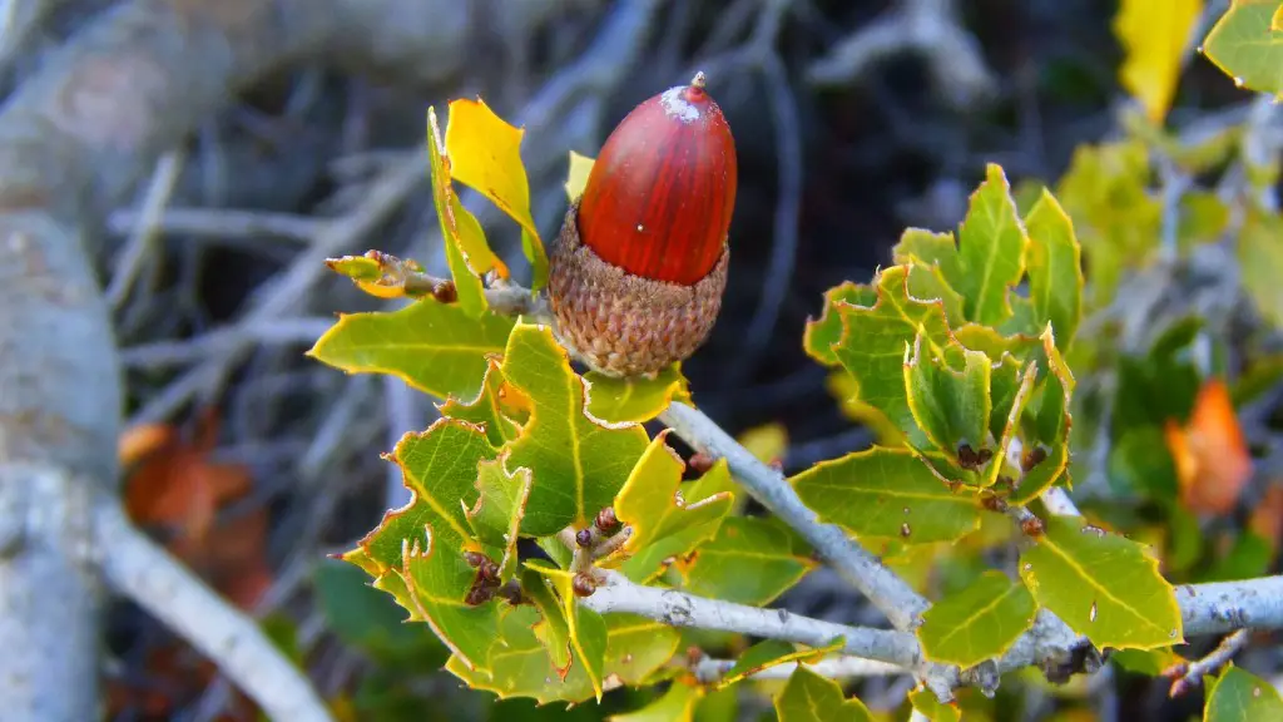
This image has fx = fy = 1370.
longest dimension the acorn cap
About 16 millimetres.

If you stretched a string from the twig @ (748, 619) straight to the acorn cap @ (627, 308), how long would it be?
About 31 millimetres.

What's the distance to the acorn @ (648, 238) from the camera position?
About 128 millimetres.

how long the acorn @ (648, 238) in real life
About 30 millimetres.

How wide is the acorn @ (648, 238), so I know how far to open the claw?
About 16 millimetres.

